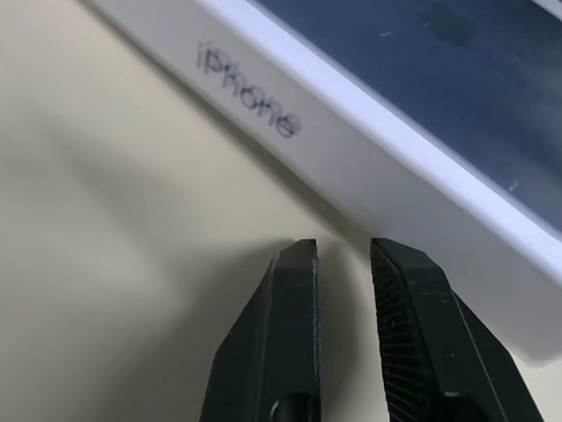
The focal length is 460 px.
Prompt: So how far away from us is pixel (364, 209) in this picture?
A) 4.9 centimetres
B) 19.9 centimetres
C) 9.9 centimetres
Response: C

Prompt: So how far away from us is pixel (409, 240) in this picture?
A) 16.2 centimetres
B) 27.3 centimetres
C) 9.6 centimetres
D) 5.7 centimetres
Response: C

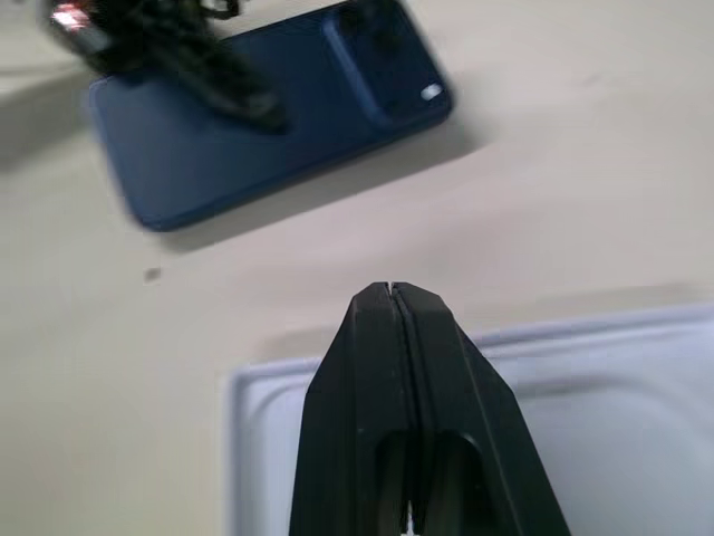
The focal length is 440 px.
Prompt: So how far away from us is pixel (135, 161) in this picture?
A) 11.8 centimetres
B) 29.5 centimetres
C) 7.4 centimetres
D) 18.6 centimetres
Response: D

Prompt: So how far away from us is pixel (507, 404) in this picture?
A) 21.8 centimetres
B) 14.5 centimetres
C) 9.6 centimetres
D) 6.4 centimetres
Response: D

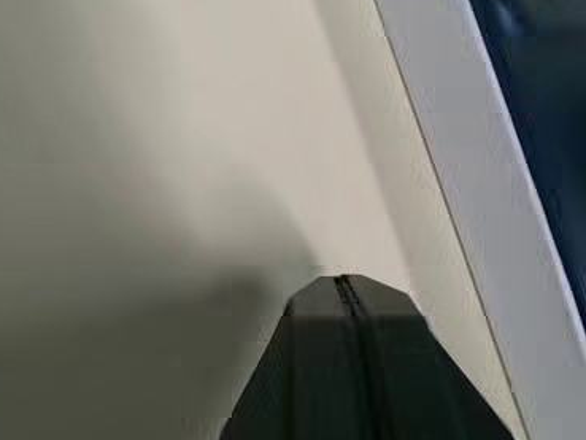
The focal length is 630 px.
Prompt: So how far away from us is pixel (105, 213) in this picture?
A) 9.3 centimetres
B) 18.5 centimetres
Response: A

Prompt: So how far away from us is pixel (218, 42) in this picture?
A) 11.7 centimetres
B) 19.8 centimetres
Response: A

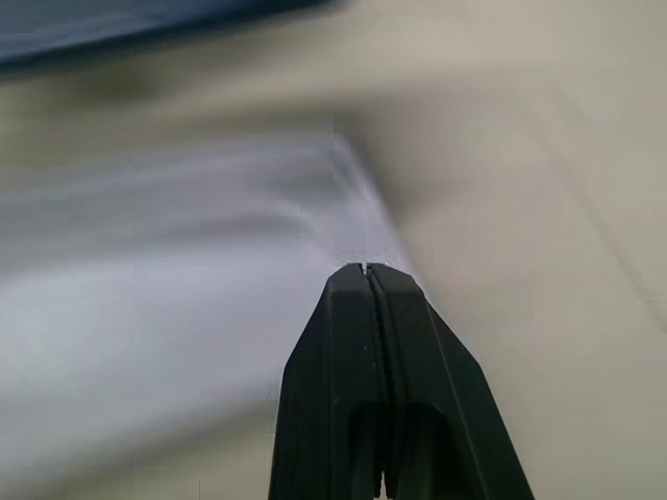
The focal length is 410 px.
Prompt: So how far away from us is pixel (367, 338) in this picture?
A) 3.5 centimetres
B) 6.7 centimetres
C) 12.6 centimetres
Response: B

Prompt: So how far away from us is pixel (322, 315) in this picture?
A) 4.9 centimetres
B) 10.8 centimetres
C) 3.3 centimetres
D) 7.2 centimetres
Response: D

